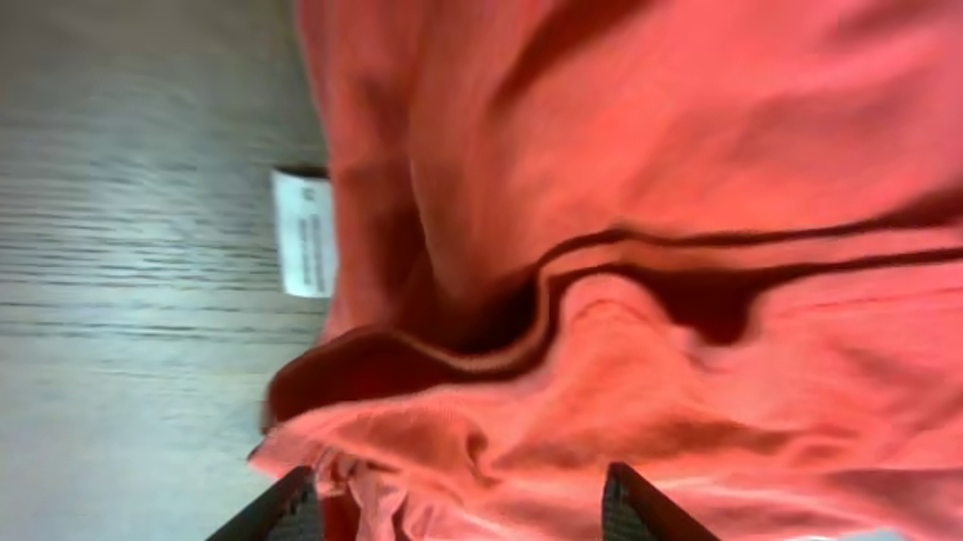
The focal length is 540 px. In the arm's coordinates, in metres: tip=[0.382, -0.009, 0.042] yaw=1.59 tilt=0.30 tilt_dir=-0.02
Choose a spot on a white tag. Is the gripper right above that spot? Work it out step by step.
White tag: pixel (306, 241)
Going straight down, the gripper lands at: (462, 392)
Offset right in the picture ≈ -0.036 m
Offset up in the picture ≈ 0.017 m
Picture right, in the arm's axes = (cos(yaw), sin(yaw)) = (cos(1.59), sin(1.59)) = (-0.019, 1.000)
Picture up, in the arm's axes = (-sin(yaw), cos(yaw)) = (-1.000, -0.019)
Move = offset right * picture right + offset up * picture up = -0.036 * (-0.019, 1.000) + 0.017 * (-1.000, -0.019) = (-0.016, -0.036) m
New position = tip + move = (0.382, -0.009) + (-0.016, -0.036) = (0.366, -0.045) m
Distance to move = sqrt((-0.016)^2 + (-0.036)^2) = 0.039 m
Lined up (within 0.02 m)? 0.039 >= 0.02, so no
